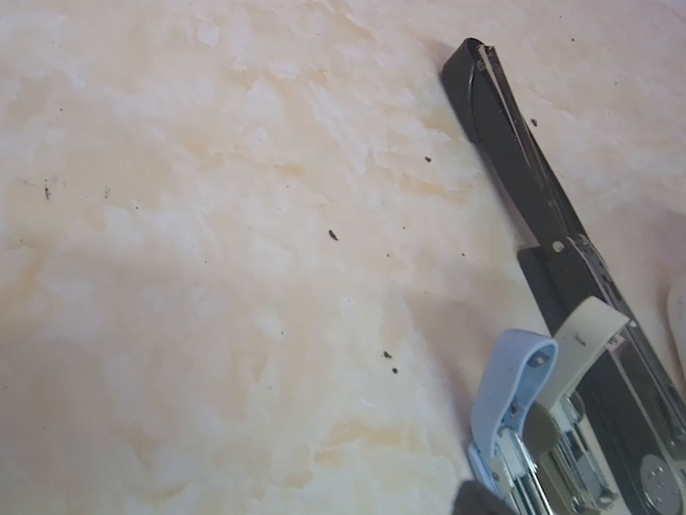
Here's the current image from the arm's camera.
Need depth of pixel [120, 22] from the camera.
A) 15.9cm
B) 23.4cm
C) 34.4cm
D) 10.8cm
B
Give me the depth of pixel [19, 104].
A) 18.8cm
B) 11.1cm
A
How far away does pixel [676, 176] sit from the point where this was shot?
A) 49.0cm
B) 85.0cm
A
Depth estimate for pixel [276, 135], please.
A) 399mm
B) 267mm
B
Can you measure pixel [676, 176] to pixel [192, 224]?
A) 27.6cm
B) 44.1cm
B
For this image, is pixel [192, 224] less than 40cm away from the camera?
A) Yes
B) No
A
